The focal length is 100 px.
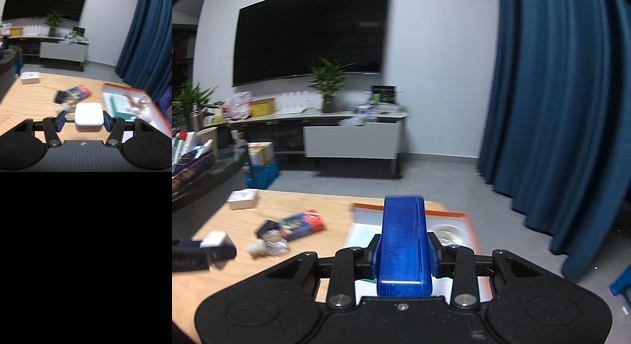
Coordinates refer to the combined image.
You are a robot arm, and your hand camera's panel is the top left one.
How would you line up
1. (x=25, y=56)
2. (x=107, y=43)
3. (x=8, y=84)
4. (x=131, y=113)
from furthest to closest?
(x=107, y=43), (x=25, y=56), (x=8, y=84), (x=131, y=113)

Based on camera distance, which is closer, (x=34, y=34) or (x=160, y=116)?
(x=160, y=116)

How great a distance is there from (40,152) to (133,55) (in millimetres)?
1675

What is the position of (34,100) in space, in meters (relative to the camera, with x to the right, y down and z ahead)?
(-0.166, 0.045, 0.284)

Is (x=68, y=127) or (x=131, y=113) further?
(x=131, y=113)

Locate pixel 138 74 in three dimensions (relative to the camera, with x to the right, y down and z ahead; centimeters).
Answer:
(77.7, -18.0, 129.8)

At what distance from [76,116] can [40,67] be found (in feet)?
4.457

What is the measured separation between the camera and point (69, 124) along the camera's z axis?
249 mm

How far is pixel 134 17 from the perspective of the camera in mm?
1237

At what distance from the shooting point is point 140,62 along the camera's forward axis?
4.273ft

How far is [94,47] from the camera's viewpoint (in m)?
1.646

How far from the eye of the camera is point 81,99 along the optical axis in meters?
0.343

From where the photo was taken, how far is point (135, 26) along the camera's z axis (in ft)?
4.209

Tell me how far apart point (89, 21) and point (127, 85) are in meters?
1.214

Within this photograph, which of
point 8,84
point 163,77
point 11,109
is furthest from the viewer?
point 163,77

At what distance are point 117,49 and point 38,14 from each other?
148.7 centimetres

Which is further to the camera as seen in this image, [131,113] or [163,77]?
[163,77]

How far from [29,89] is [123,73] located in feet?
5.177

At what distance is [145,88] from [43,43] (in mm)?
1412

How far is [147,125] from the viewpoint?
0.076 m

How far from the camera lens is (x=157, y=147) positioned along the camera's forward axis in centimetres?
4.2

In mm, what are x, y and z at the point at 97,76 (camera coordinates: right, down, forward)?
(166, -144, 1465)

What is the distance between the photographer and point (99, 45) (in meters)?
1.636
